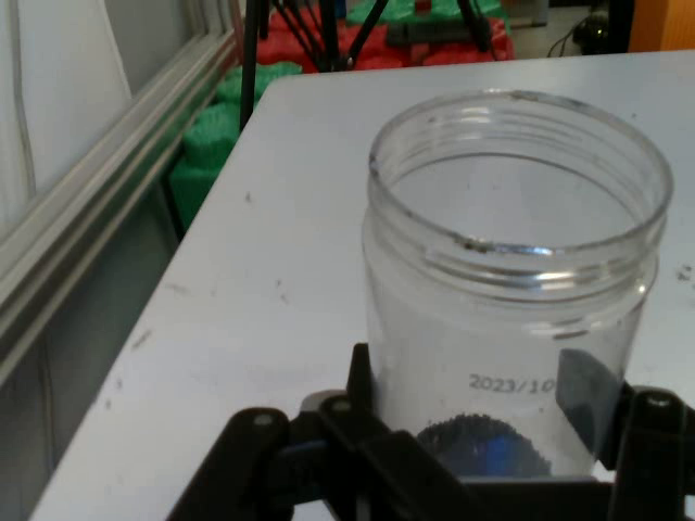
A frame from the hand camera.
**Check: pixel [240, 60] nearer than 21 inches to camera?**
No

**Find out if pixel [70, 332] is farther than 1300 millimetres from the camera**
No

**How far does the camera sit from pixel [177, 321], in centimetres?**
44.4 centimetres

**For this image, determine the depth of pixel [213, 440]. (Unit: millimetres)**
358 millimetres

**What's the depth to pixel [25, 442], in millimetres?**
640 millimetres

